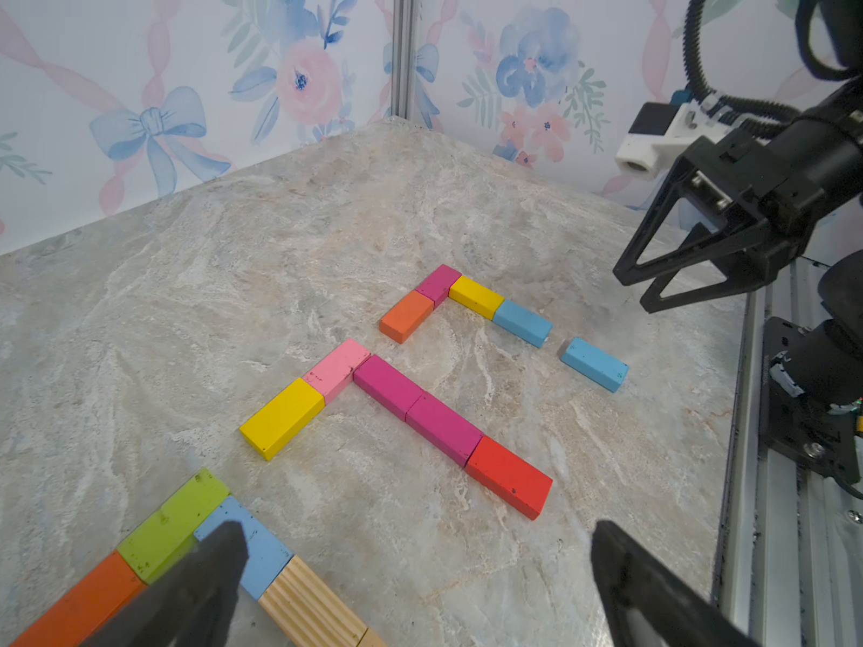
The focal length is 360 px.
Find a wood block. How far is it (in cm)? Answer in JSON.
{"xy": [500, 470], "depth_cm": 27.6}
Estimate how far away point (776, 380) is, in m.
0.370
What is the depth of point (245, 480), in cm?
26.9
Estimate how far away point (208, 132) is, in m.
0.537
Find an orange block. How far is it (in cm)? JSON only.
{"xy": [112, 585], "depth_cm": 21.1}
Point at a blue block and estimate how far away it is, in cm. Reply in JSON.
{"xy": [608, 371], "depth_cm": 35.2}
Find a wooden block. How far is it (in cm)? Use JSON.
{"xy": [299, 600], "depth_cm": 21.4}
